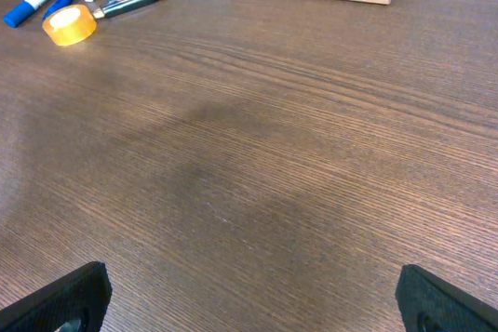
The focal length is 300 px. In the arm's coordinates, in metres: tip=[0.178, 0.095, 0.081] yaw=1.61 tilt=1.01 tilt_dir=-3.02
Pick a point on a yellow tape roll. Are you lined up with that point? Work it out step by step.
Yellow tape roll: pixel (69, 26)
Where the gripper would land if it went straight down: (276, 315)
Offset right in the picture ≈ -0.231 m
Offset up in the picture ≈ 0.304 m
Picture right, in the arm's axes = (cos(yaw), sin(yaw)) = (cos(1.61), sin(1.61)) = (-0.039, 0.999)
Picture up, in the arm's axes = (-sin(yaw), cos(yaw)) = (-0.999, -0.039)
Move = offset right × picture right + offset up × picture up = -0.231 × (-0.039, 0.999) + 0.304 × (-0.999, -0.039) = (-0.295, -0.243) m
Goal = tip + move = (0.178, 0.095) + (-0.295, -0.243) = (-0.117, -0.148) m
Distance to move = √((-0.295)² + (-0.243)²) = 0.382 m
Lined up (within 0.02 m)? 0.382 ≥ 0.02, so no
